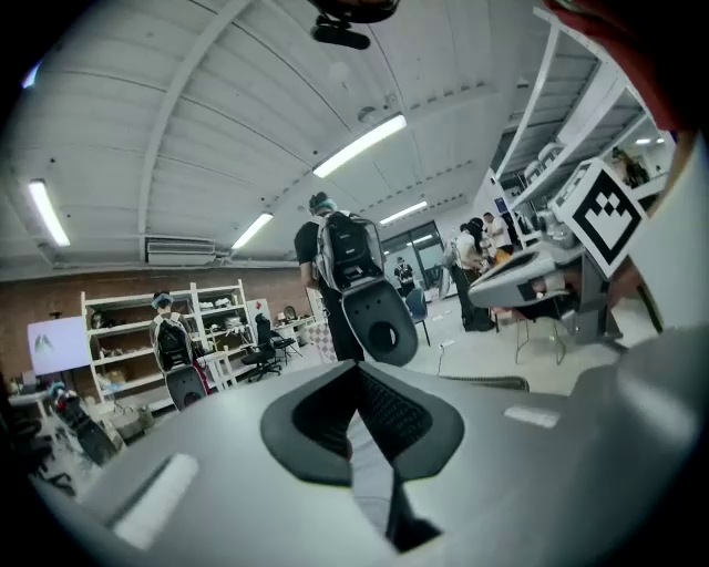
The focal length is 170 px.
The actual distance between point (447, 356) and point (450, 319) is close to 4.5 ft.
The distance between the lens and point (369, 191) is 10.3 ft.
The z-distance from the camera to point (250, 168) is 5.5 ft.
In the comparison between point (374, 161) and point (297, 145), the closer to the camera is point (297, 145).
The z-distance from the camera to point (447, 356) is 5.8 ft.
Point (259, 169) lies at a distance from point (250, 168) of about 0.4 ft.
